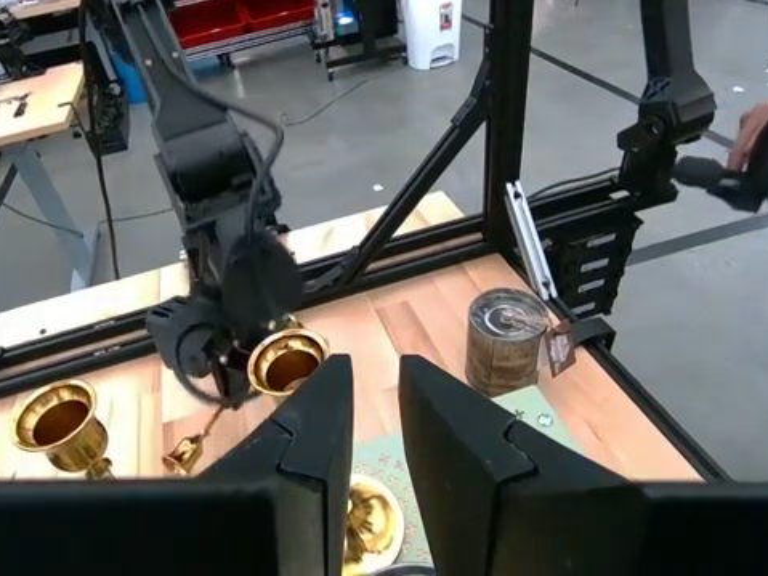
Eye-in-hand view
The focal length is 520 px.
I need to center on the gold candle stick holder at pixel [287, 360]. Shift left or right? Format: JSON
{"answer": "left"}
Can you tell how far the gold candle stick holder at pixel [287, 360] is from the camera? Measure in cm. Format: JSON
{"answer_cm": 21.5}
